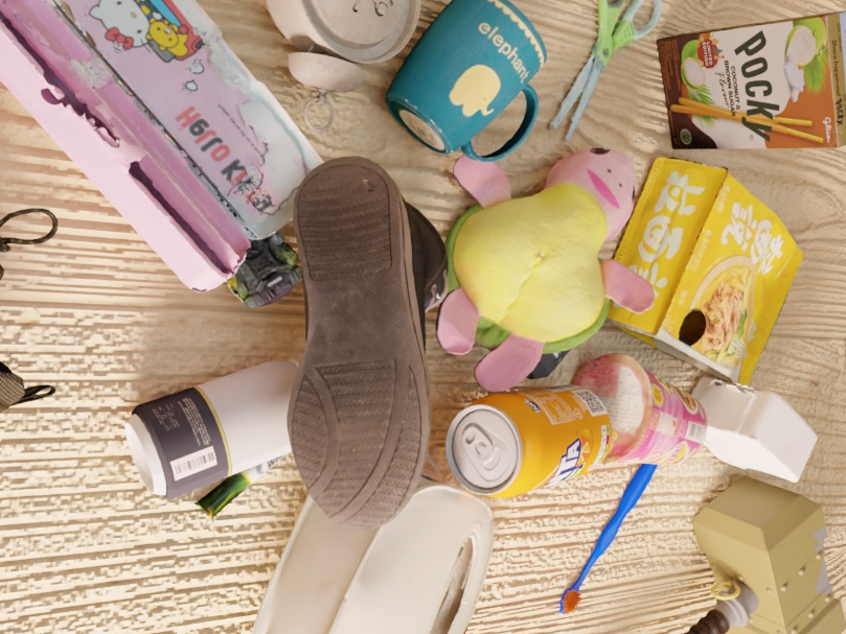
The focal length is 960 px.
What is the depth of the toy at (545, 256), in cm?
76.5
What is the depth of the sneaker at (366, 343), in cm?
65.0
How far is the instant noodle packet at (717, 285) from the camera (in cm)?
91.8
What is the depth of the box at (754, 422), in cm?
93.8
